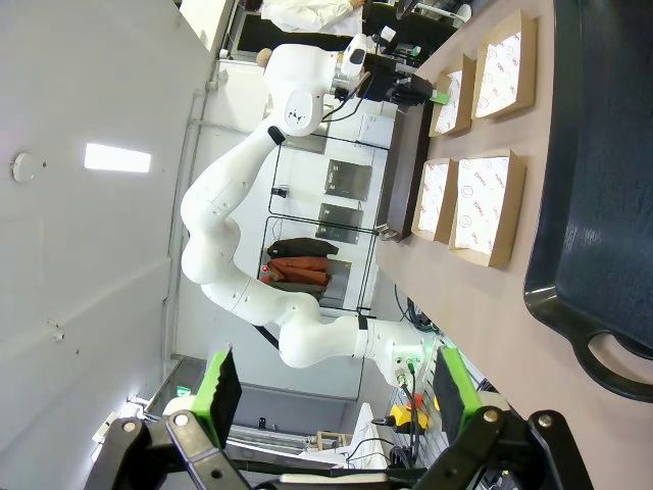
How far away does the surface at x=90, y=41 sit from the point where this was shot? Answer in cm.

177.2

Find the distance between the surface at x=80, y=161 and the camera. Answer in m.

2.054

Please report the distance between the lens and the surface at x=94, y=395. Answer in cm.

249.8

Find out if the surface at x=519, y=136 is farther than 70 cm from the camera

No.

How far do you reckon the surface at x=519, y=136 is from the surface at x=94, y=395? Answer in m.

3.313

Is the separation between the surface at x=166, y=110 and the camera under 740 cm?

Yes.

